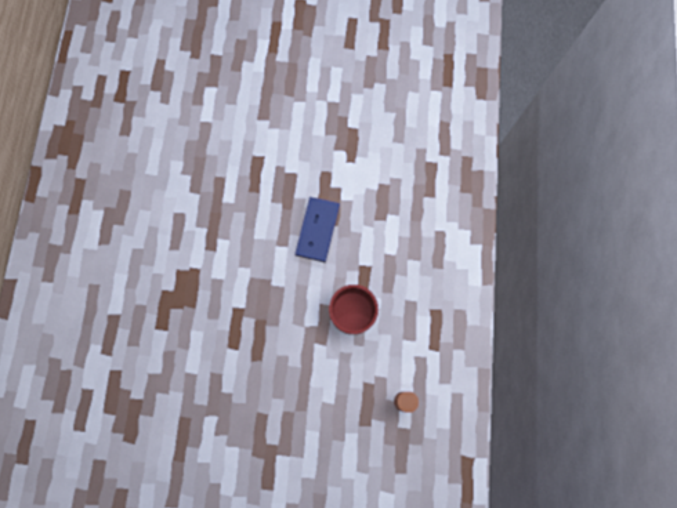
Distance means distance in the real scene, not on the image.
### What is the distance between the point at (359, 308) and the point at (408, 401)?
0.165 m

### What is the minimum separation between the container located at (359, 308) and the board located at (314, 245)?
0.053 m

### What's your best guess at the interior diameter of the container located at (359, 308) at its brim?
0.067 m

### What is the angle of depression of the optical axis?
77°

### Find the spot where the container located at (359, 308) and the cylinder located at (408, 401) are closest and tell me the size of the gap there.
0.104 m

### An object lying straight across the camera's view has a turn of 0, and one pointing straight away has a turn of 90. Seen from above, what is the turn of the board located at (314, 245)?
77°

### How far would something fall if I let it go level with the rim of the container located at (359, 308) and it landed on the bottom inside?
0.041 m

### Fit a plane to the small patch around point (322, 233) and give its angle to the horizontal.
1°

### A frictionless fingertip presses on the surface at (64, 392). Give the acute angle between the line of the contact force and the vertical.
0°

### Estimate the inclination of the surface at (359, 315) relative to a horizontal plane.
0°

